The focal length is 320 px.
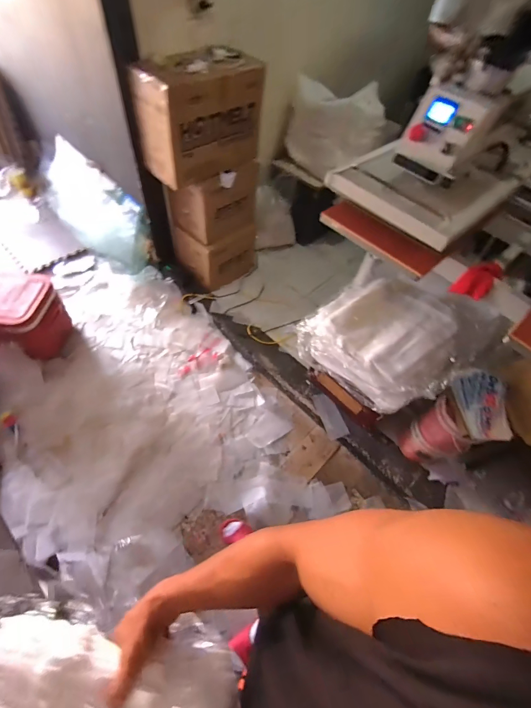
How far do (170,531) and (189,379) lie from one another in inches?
30.21

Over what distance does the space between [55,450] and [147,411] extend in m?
0.46

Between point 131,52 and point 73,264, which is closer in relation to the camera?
point 131,52

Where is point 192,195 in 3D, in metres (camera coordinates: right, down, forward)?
(-0.374, -0.794, 1.625)

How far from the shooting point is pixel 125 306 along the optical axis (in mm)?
2067

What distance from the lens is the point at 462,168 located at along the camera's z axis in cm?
110.6

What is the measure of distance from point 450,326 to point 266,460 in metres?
0.99

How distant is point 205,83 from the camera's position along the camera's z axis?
135.0 cm

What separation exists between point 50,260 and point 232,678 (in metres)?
2.66

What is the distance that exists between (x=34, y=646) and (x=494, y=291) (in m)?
1.51

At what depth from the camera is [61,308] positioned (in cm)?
173.3

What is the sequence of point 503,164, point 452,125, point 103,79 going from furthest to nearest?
point 103,79 > point 503,164 > point 452,125

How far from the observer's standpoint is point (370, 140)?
5.961 ft

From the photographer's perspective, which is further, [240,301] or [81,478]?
[240,301]

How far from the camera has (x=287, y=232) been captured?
7.371 feet

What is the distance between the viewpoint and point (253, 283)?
2.16 m

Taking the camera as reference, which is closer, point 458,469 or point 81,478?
point 81,478

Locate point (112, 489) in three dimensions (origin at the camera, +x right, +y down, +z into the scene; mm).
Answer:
(-722, 639, 1413)

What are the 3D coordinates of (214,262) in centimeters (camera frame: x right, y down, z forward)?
(-31.3, -53.4, 188.7)

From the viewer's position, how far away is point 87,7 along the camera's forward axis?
118.0cm

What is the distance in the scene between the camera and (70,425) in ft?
5.03

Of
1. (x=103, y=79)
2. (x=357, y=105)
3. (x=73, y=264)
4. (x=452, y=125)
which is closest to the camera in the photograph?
(x=452, y=125)

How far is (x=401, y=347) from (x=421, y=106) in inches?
29.32
